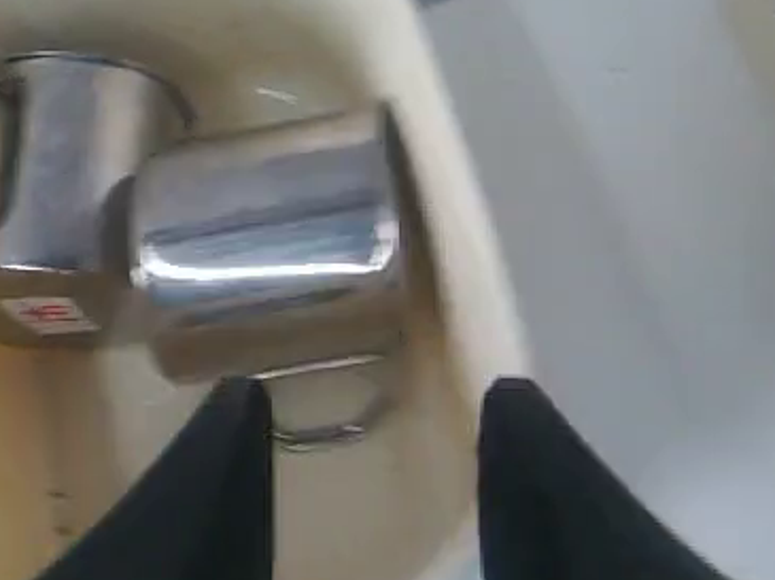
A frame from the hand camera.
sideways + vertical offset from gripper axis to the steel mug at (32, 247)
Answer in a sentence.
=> To line the gripper up with the steel mug at (32, 247) in its own frame, it should move 111 millimeters left and 73 millimeters down.
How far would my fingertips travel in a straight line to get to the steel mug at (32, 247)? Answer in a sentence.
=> The separation between the fingertips and the steel mug at (32, 247) measures 254 millimeters.
